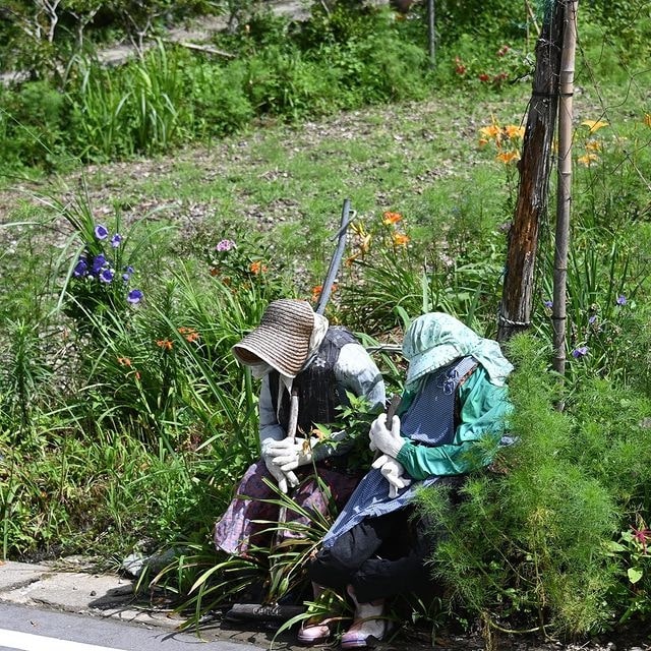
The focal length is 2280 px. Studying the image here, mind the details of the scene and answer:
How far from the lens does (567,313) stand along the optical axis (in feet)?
34.8

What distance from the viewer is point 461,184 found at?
53.2 ft

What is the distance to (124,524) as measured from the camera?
1079 cm

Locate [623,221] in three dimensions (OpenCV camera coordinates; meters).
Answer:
(1.71, -0.60, 13.06)

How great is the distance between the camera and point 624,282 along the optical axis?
1081 centimetres

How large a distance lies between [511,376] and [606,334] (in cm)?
229

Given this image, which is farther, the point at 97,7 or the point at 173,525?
the point at 97,7

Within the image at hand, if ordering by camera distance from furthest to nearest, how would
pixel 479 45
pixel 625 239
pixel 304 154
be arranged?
pixel 479 45 > pixel 304 154 > pixel 625 239

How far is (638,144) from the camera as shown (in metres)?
13.7

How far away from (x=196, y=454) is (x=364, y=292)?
6.13ft

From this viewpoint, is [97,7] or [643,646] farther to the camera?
[97,7]

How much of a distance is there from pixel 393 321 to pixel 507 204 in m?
1.44

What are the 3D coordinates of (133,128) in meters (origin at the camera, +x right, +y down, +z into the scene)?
(-1.82, -1.87, 21.58)

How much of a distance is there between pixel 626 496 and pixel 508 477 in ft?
1.55

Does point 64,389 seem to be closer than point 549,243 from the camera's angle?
No

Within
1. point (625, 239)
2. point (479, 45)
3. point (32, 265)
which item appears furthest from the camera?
point (479, 45)

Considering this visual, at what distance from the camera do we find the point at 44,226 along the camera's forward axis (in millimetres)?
14367

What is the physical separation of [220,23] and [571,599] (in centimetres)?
2245

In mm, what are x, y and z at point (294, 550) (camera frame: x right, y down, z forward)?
(-123, 893, 9023)

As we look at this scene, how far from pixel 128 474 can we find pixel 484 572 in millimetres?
3615

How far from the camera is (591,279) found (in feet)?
36.0

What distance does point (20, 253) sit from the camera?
606 inches

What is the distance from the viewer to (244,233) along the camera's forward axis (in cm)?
1438
